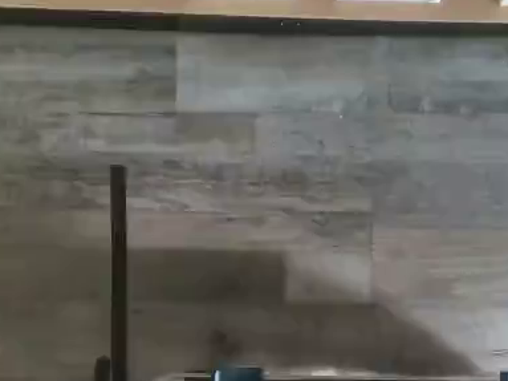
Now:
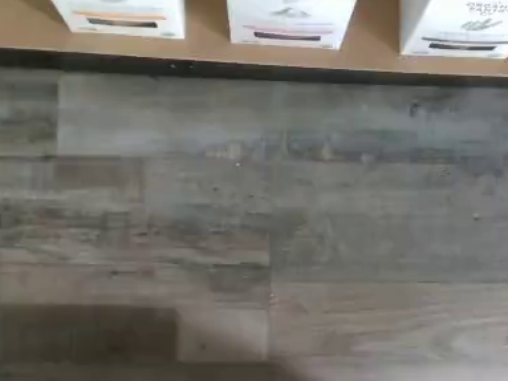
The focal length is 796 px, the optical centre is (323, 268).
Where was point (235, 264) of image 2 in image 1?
[339, 212]
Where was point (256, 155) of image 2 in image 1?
[358, 109]
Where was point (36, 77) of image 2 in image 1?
[157, 39]
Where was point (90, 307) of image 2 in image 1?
[208, 251]
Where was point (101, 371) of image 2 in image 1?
[218, 309]
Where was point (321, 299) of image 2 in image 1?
[420, 244]
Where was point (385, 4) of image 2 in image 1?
out of view
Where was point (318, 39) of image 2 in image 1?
out of view
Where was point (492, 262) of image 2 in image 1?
out of view
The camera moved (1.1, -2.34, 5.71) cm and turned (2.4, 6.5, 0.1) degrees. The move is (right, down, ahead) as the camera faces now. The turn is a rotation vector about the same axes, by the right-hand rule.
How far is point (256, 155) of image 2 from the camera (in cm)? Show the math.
Same point in image 1: (358, 109)
Lens distortion: small
Corrected for the turn = (358, 109) rotated by (-2.4, -6.5, -0.1) degrees = (267, 143)
Shift in y = 143 − 155 = -12 px
Pixels from centre = 143 − 268 = -125 px
Depth = (focal length × move down − pixels from centre × move ahead) ÷ shift = (796 × (-2.34) − (-125) × 5.71) ÷ (-12) = (-1862.64 − (-713.75)) ÷ (-12) = -1148.89 ÷ (-12) = 95.7 cm
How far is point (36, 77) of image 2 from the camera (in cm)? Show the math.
Same point in image 1: (157, 39)
Lens distortion: small
Corrected for the turn = (157, 39) rotated by (-2.4, -6.5, -0.1) degrees = (62, 69)
Shift in x = 62 − 36 = 26 px
Pixels from centre = 62 − 323 = -261 px
Depth = (focal length × move right − pixels from centre × move ahead) ÷ shift = (796 × 1.1 − (-261) × 5.71) ÷ 26 = (875.6 − (-1490.31)) ÷ 26 = 2365.91 ÷ 26 = 91.0 cm
